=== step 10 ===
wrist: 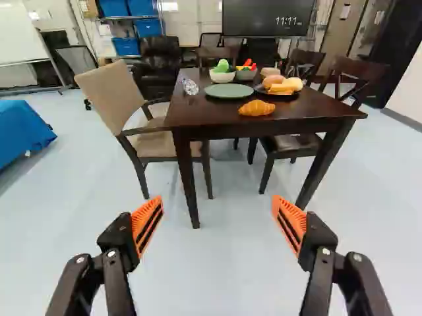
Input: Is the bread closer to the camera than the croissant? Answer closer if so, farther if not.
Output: farther
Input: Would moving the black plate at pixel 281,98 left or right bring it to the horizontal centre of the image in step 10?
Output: left
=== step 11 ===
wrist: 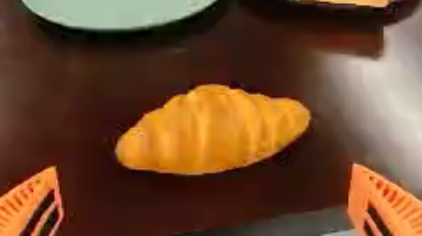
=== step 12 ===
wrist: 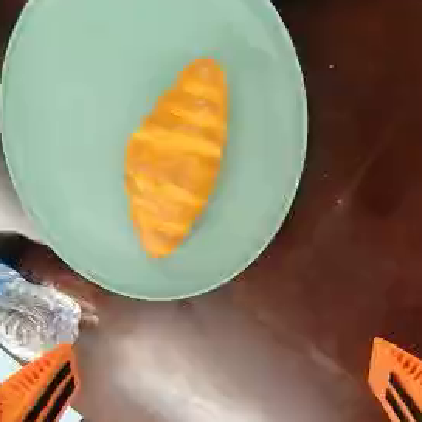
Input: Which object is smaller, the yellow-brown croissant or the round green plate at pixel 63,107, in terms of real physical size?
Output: yellow-brown croissant
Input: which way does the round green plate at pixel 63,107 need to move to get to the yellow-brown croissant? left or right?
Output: right
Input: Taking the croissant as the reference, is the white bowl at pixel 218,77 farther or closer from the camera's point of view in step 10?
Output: farther
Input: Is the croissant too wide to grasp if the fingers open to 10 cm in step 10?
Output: no
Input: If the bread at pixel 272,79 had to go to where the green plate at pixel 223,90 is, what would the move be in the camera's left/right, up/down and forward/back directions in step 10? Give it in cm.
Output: 26.8 to the left, 7.4 down, 2.5 back
